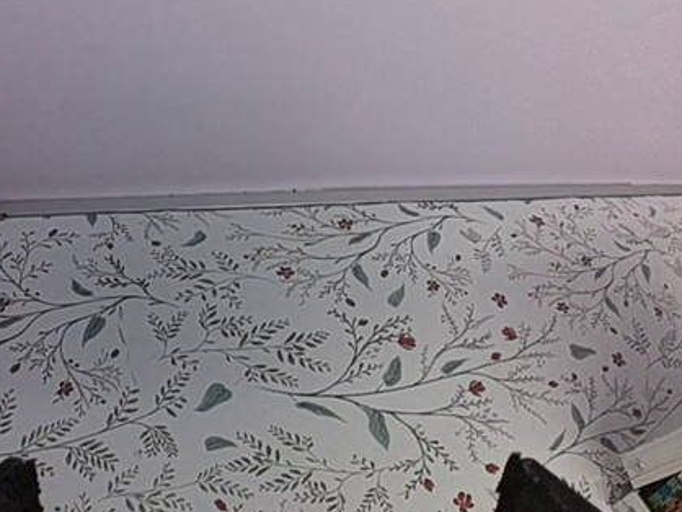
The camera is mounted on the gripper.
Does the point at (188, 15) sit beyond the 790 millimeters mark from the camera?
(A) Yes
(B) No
(B) No
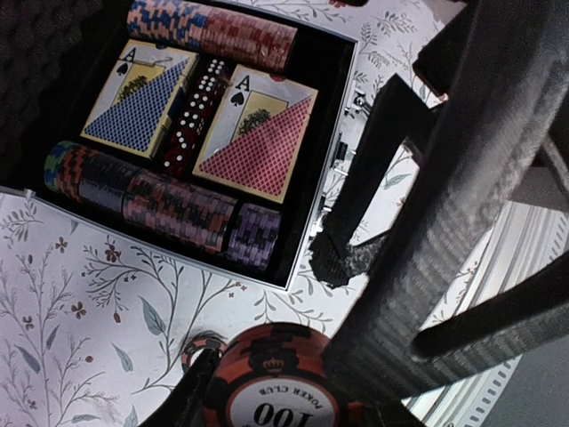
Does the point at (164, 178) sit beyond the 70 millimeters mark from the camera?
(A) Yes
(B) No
(A) Yes
